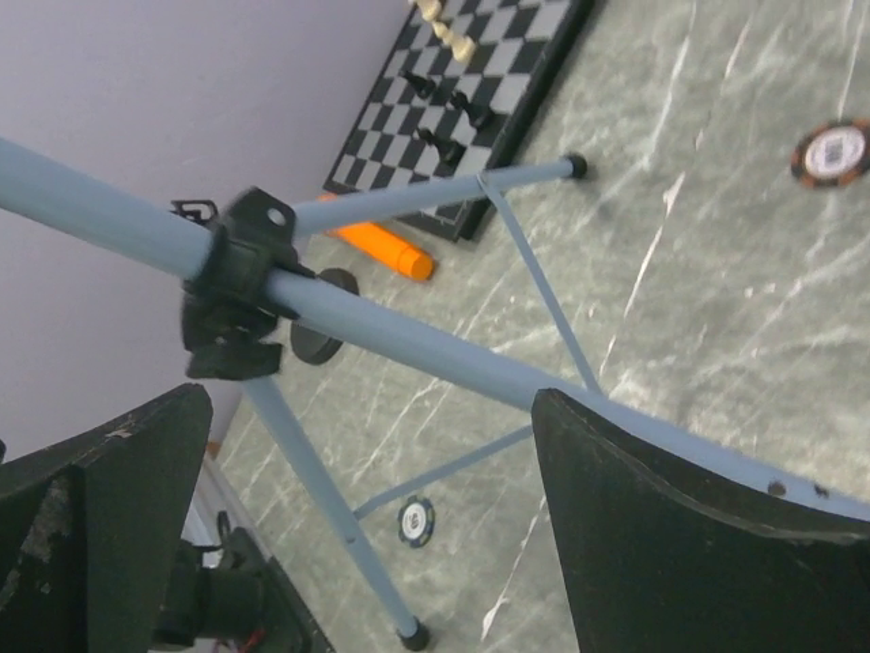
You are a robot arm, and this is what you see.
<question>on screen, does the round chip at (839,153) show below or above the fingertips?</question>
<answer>The round chip at (839,153) appears above the fingertips in the picture.</answer>
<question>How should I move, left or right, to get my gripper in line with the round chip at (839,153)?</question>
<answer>Right, judging by the image.</answer>
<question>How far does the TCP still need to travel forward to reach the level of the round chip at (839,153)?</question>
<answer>Close to 186 mm.</answer>
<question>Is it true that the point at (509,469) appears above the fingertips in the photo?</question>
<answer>No.</answer>
